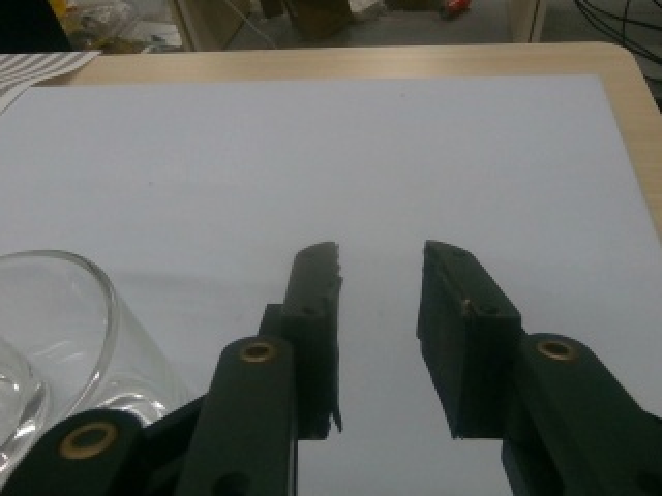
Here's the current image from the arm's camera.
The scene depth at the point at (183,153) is 12.0 in.
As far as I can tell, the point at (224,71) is 16.3 in from the camera.
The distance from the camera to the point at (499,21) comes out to 69.7 in.
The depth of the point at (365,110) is 12.2 in.
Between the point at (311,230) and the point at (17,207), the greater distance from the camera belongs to the point at (17,207).
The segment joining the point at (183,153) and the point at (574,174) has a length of 9.6 in.
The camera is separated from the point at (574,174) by 9.7 in.
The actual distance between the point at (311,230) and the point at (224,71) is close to 9.7 in.
